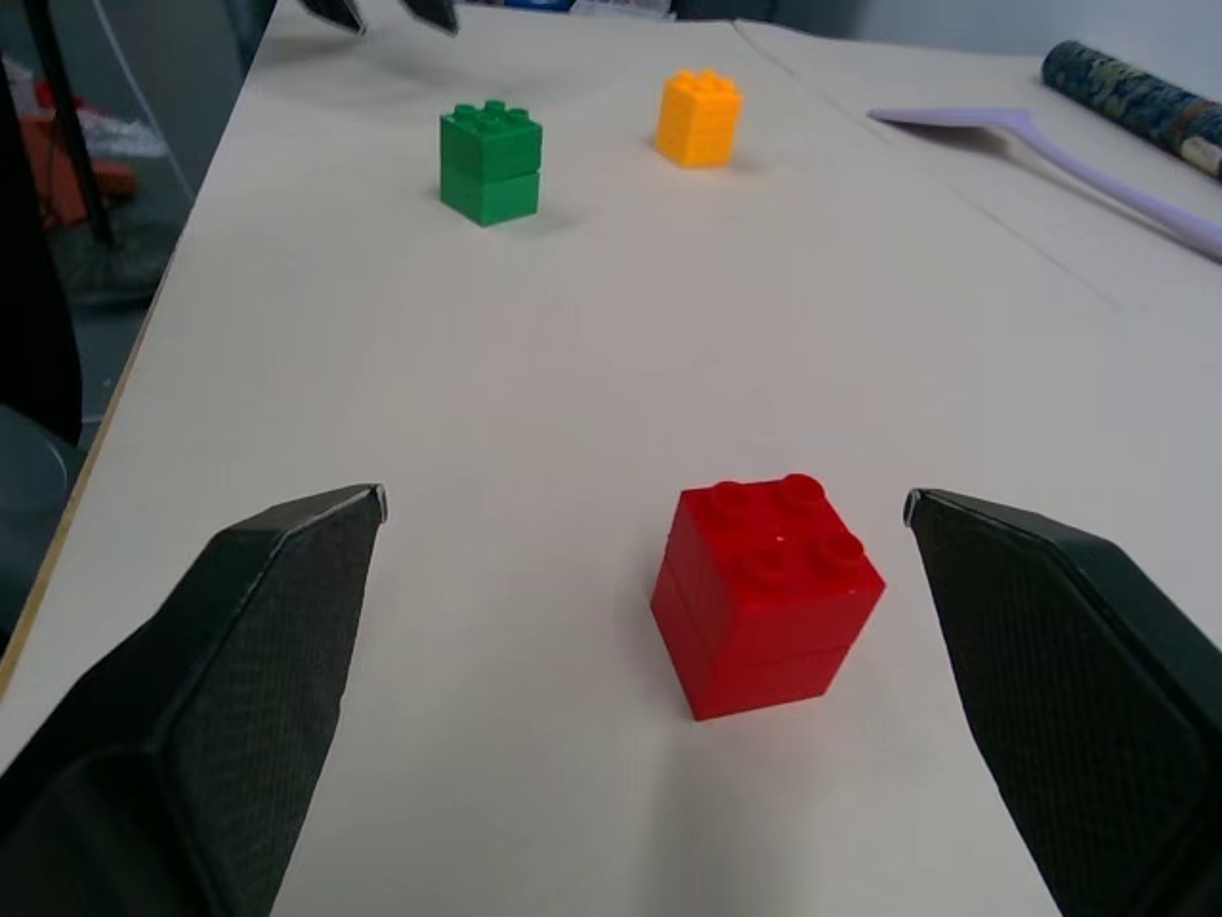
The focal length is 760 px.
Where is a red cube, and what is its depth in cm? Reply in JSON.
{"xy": [770, 591], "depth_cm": 13.9}
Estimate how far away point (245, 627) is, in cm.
6.3
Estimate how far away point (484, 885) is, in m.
0.12
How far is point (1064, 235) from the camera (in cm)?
40.7
